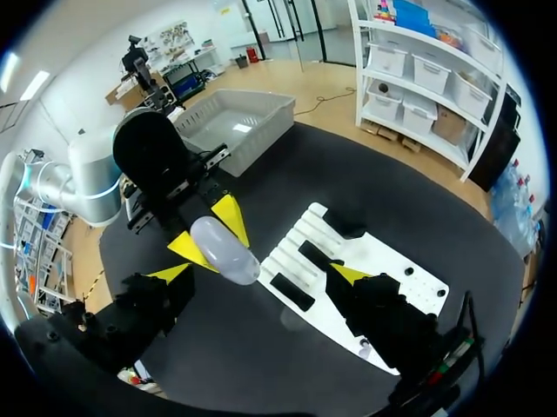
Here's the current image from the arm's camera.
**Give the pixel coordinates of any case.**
(225, 249)

